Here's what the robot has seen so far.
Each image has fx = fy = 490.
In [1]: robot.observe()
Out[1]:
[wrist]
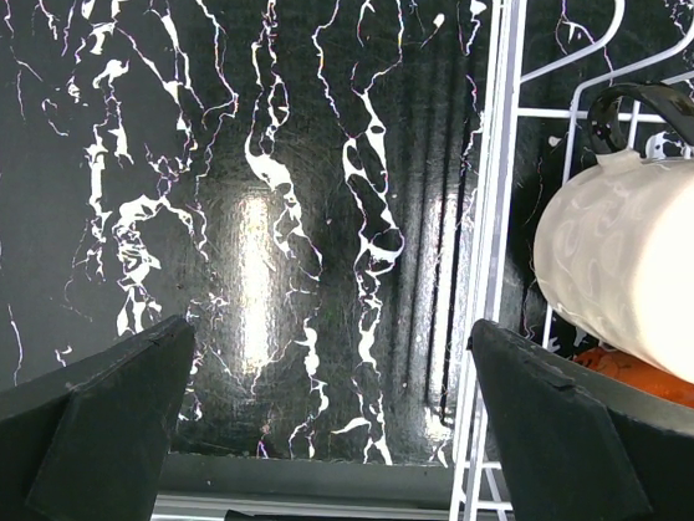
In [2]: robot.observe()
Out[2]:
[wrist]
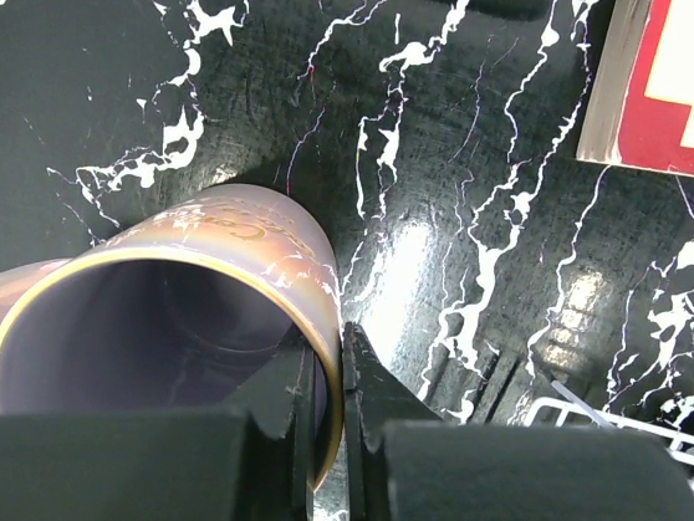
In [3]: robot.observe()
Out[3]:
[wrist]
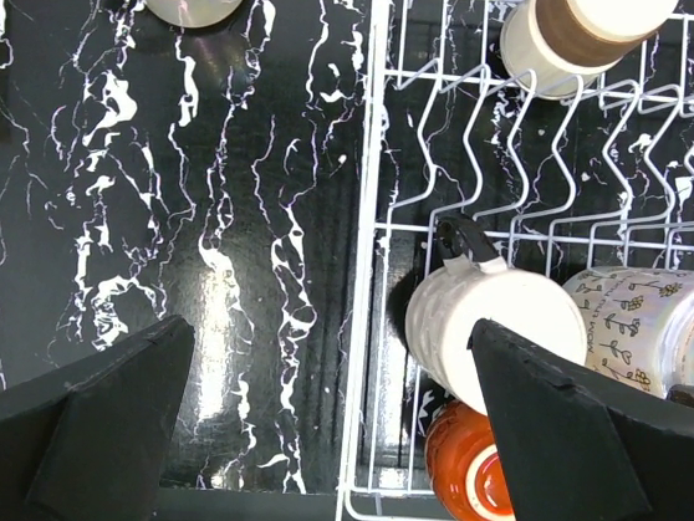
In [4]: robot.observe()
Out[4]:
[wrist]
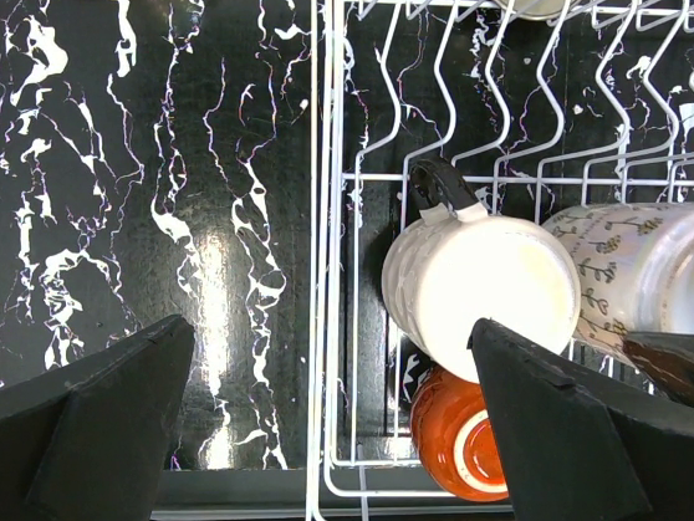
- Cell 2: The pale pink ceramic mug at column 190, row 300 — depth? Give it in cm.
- 19.9 cm.
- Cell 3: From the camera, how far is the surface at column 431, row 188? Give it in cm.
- 36.9 cm.
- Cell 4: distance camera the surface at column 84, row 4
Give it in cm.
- 31.5 cm.
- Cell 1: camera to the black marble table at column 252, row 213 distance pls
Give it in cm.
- 27.6 cm.
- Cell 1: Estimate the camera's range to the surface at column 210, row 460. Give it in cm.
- 30.4 cm.
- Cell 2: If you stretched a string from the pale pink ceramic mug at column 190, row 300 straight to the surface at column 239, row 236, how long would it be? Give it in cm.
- 8.9 cm.
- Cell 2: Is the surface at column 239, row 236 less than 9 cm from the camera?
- Nope.
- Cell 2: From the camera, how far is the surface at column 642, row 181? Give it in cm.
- 21.8 cm.
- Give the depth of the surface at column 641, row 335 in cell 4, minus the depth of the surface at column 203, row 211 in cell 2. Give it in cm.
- 5.9 cm.
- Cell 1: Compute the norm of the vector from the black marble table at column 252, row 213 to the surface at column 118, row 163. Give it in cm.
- 8.2 cm.
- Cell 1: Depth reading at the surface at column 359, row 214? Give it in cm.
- 27.5 cm.
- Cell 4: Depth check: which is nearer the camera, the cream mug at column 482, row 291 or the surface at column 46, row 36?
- The cream mug at column 482, row 291.
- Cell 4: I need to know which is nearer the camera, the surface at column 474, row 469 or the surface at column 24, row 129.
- The surface at column 474, row 469.
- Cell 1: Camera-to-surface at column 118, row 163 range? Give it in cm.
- 27.4 cm.
